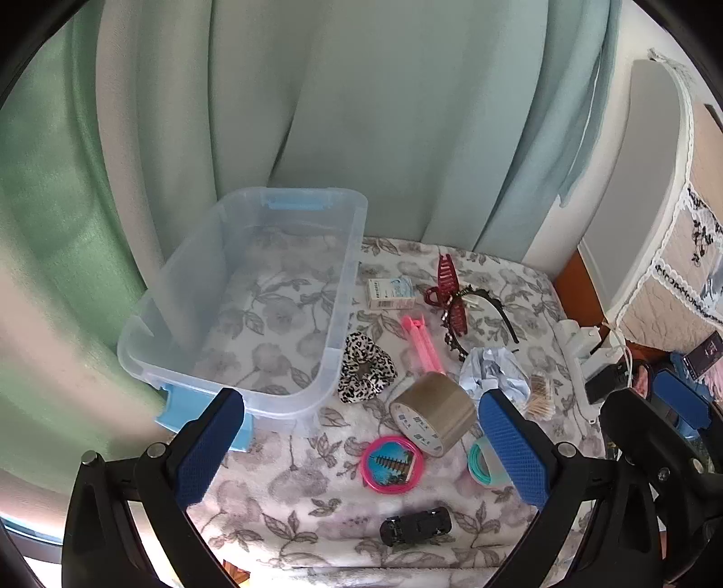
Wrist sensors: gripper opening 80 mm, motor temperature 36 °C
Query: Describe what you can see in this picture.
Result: A gripper's two blue-padded fingers reach toward an empty clear plastic bin and an assortment of small items, including a leopard-print scrunchie, a roll of brown tape and a black toy car.
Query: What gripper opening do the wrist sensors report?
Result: The reported gripper opening is 80 mm.
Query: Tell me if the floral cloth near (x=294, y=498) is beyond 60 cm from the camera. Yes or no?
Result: No.
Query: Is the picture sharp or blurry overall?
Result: Fairly sharp
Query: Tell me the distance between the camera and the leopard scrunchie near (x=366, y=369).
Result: About 33.9 cm.
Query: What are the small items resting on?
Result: They are resting on a white cloth with a grey floral pattern.
